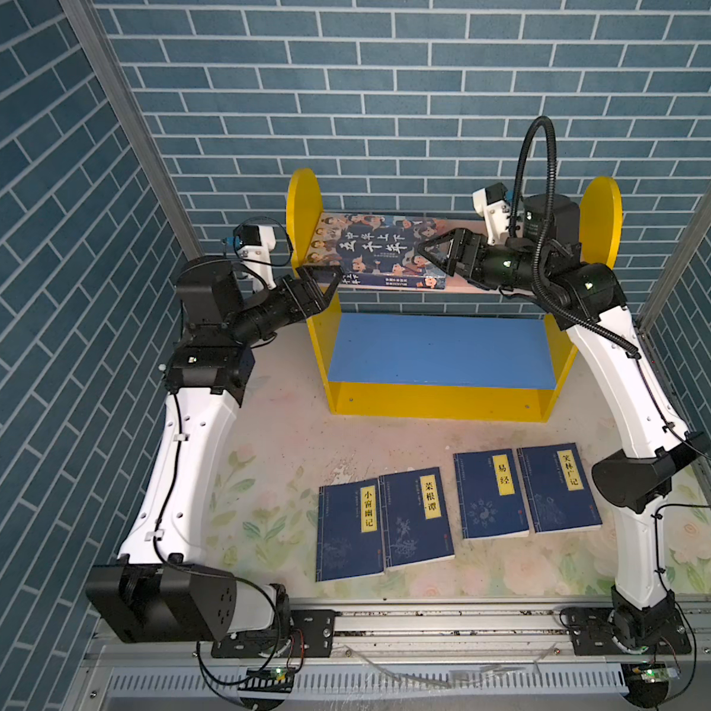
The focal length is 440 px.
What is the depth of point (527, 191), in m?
0.978
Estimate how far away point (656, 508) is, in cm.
58.0
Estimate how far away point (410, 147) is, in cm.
91.0
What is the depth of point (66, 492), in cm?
70.1
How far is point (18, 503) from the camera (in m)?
0.610
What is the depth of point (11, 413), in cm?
60.6
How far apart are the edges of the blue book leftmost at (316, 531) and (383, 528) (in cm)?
13.4
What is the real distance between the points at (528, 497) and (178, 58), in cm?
107.4
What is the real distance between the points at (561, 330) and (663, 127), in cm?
61.8
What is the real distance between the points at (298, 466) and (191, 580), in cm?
57.9
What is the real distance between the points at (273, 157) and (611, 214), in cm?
69.0
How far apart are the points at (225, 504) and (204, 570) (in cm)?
54.8
